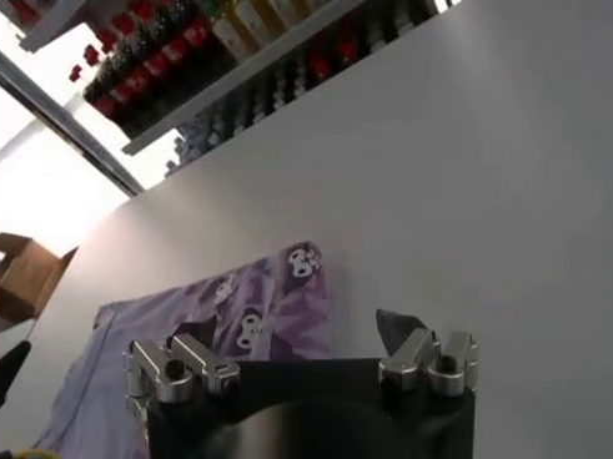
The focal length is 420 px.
How much farther from the viewer is the point at column 406, row 104 than the point at column 524, row 225? Use m. Answer: Just about 0.143 m.
How much farther from the viewer is the point at column 395, row 145 than the point at column 544, row 321? Use m. Answer: Just about 0.151 m.
How much farther from the viewer is the point at column 51, row 201 than the point at column 490, row 404? Use m. Answer: Just about 2.139 m.
How far does the point at column 308, row 289 lie from the point of view of this shot? Use m. Answer: Close to 0.279 m.
Distance of the point at column 406, row 104 relative to the point at column 308, row 289? Use m. Answer: Straight line: 0.213 m.
